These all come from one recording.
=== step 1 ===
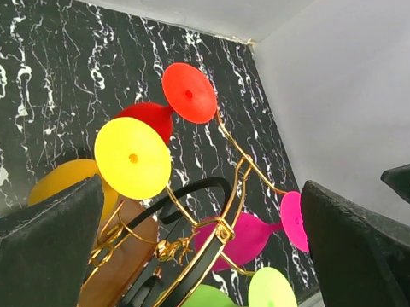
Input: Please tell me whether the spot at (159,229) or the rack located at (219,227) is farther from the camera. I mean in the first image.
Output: spot at (159,229)
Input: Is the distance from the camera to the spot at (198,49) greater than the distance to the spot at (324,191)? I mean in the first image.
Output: yes
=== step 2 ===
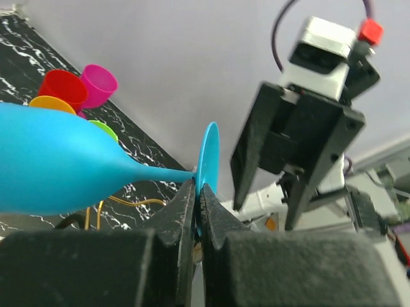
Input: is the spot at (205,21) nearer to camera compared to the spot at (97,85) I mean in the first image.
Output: no
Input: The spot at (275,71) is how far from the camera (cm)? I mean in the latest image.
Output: 68.8
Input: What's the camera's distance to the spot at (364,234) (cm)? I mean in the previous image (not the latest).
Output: 8.9
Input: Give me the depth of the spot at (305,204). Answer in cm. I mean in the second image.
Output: 23.0
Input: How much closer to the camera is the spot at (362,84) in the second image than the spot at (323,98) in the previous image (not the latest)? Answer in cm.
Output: 62.5
